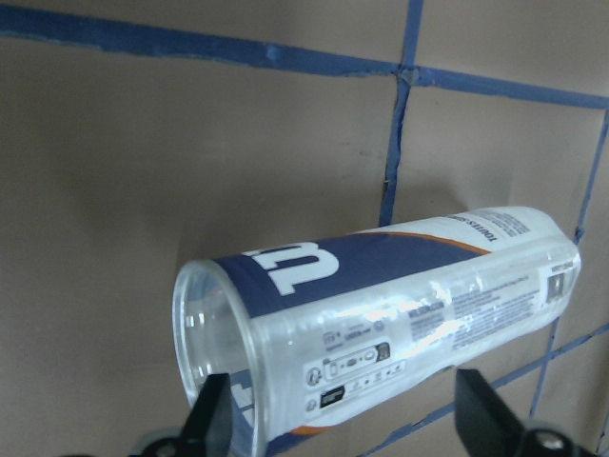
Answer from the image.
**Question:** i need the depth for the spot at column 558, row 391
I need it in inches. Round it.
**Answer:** 19

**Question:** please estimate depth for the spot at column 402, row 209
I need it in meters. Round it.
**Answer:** 0.25

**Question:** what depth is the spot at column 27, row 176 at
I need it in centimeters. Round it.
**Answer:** 15

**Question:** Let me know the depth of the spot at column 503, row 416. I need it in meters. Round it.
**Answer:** 0.12

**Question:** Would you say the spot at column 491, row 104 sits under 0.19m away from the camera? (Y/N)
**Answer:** N

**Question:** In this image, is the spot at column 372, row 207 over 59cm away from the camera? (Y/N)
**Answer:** N

